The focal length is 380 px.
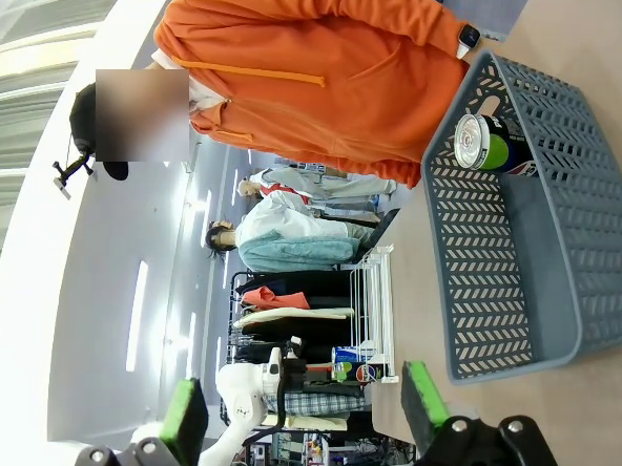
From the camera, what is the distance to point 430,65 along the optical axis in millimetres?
679

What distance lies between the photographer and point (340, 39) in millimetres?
658

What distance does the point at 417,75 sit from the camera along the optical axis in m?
0.684

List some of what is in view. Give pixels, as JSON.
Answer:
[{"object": "grey basket", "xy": [532, 250]}]

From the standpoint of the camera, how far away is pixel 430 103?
2.331ft

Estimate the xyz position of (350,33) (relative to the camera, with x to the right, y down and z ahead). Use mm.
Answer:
(75, -380, 660)

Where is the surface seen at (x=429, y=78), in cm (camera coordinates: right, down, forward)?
(23.2, -30.6, 69.0)

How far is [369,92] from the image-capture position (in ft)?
2.288

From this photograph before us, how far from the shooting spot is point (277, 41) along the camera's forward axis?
0.654 metres

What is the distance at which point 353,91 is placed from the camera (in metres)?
0.698

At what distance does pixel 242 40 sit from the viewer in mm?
655

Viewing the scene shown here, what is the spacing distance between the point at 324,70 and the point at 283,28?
0.113 m
